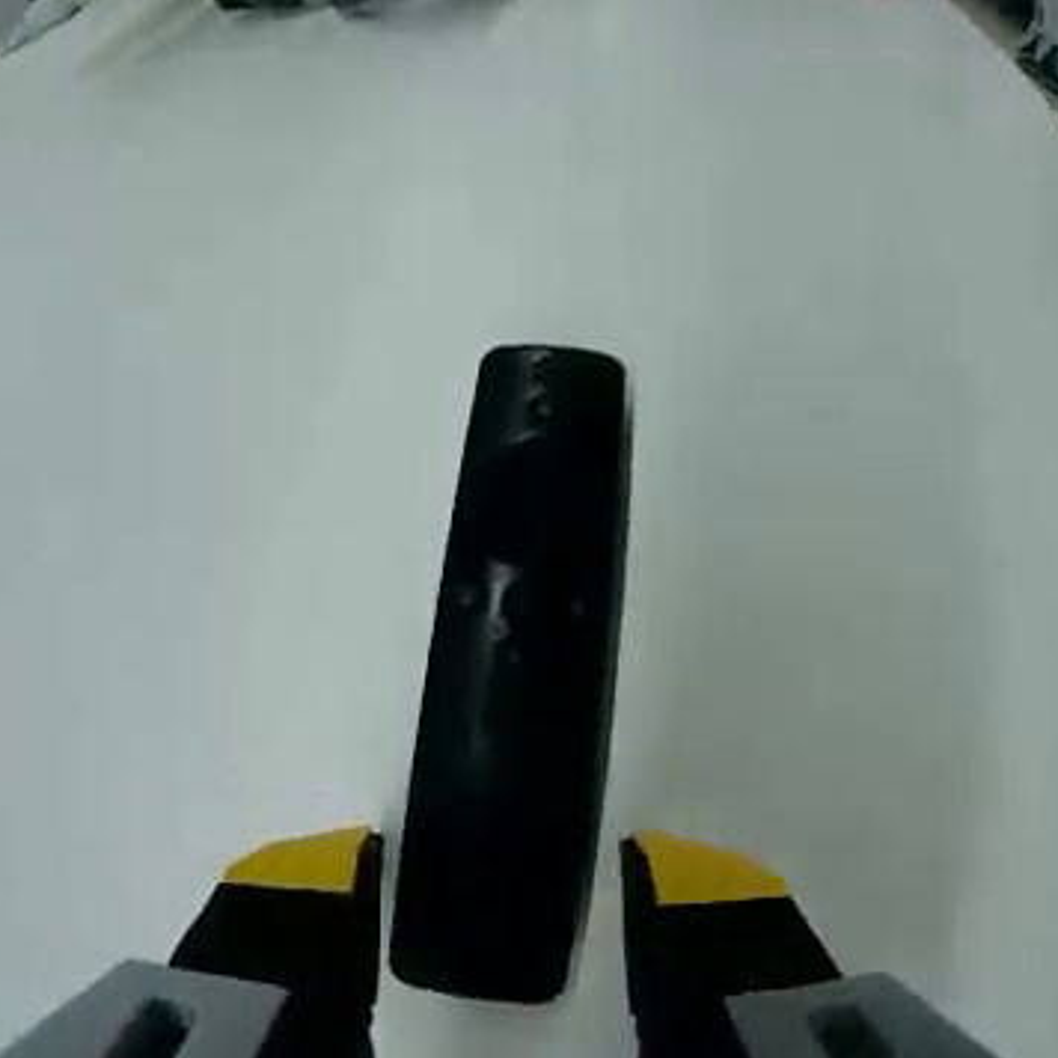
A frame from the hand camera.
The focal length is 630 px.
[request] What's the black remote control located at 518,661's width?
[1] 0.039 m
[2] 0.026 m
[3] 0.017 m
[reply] 1
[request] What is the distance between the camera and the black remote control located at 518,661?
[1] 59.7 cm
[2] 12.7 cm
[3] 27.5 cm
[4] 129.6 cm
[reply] 2
